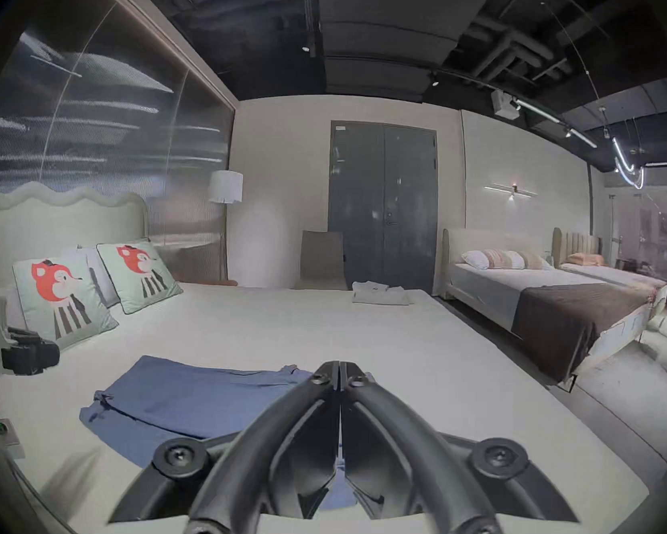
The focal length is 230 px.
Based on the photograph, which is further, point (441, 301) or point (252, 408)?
point (441, 301)

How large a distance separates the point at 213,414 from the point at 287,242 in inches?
101.64

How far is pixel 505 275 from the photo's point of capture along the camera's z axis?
1.858m

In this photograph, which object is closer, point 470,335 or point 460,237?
point 470,335

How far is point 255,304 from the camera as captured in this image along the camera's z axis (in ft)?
3.422

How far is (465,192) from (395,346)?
2921 millimetres

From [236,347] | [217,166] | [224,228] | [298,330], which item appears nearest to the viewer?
[236,347]

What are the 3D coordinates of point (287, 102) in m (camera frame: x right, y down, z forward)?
(-0.661, -2.250, 2.578)

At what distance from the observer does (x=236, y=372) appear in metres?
0.507

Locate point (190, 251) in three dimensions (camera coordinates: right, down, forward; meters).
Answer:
(-1.503, -0.154, 2.110)

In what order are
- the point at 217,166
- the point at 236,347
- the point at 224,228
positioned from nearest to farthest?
the point at 236,347, the point at 217,166, the point at 224,228

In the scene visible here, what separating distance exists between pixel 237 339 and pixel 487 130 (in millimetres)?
4001

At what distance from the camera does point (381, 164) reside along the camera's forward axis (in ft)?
8.905

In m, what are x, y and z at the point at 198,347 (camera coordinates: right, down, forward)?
(-0.424, 0.250, 0.607)

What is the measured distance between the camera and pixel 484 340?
2.170 ft

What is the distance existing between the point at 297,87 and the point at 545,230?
455.7 cm

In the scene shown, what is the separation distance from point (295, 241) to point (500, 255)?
2.589 m

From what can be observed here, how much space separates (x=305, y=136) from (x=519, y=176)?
10.937 feet

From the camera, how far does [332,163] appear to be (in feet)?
8.911

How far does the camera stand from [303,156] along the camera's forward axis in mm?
2701

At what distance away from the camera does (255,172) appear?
2721mm

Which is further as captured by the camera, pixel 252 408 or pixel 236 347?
pixel 236 347

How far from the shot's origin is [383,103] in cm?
256.7
